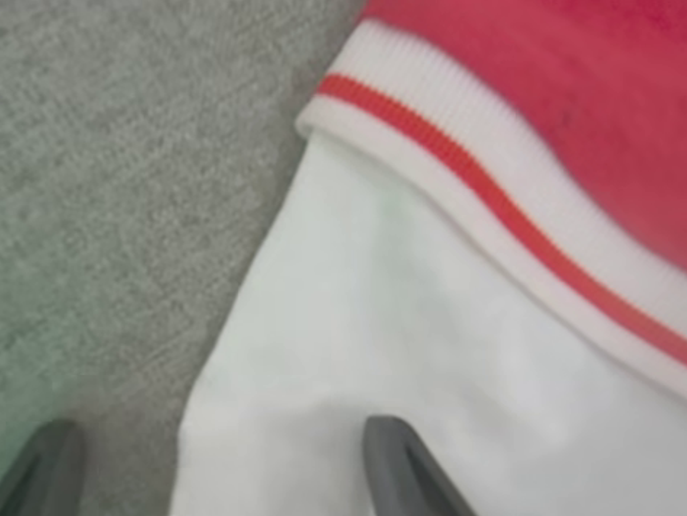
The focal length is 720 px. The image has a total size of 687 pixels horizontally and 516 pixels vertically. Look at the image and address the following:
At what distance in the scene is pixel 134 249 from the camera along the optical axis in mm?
102

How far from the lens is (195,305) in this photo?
105mm

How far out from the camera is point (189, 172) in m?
0.107

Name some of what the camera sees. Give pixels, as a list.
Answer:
- white sleeve [471, 428]

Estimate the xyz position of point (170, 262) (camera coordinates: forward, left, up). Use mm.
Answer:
(104, 26, -1)

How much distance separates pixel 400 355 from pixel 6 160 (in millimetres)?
63

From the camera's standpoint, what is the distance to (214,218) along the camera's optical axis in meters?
0.108

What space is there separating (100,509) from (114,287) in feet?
0.106

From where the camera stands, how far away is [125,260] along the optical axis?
4.01 inches

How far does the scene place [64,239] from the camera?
0.099 metres

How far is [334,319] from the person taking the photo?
105 mm

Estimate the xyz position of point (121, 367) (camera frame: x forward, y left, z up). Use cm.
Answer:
(10.0, 3.2, -1.6)

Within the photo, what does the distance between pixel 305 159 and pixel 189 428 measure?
0.146ft

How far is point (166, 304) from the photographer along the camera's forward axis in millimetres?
104
